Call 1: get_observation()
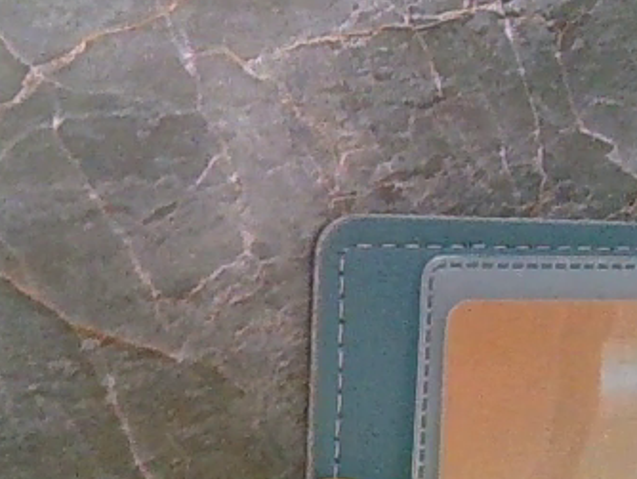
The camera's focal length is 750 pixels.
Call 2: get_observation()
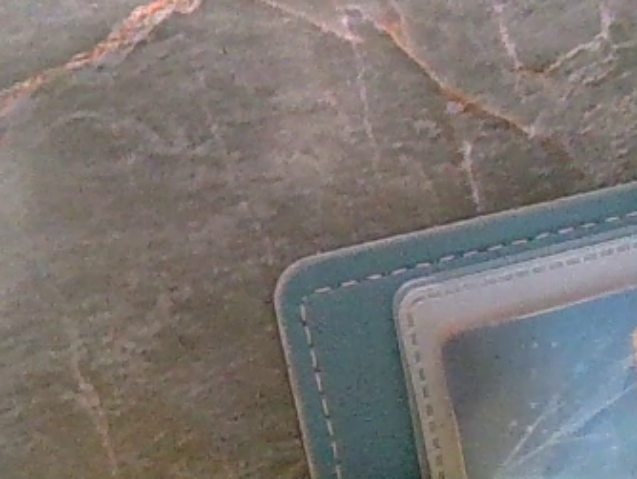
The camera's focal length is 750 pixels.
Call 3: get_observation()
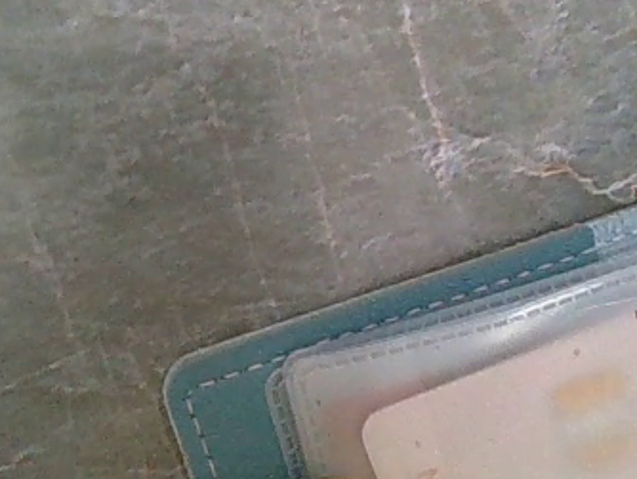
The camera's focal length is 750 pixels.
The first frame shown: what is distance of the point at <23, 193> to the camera 8.3 centimetres
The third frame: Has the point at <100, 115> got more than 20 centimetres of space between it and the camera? no
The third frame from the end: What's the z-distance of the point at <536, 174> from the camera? 10.2 centimetres
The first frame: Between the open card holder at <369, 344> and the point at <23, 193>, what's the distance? 4.5 centimetres
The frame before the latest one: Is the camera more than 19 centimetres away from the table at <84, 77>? no
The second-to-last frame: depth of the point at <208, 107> 8.3 centimetres
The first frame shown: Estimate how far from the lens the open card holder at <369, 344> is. 9.6 centimetres
